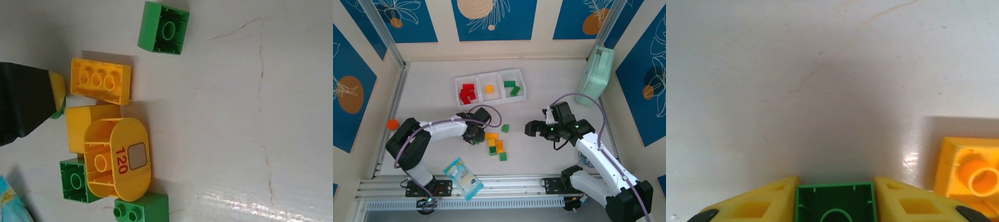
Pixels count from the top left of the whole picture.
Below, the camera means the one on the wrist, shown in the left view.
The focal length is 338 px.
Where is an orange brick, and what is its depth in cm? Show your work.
Pixel: (100, 79)
Opposite edges: (98, 98), (103, 62)
Apparent size = sqrt((103 - 98)^2 + (98 - 62)^2) = 36 px
Physical size: about 3.1 cm
Depth = focal length * physical size / apparent size = 338 * 3.1 / 36 = 29.1 cm
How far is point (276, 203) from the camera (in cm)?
22.1
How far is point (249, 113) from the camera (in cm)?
22.5
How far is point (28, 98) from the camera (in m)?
0.27
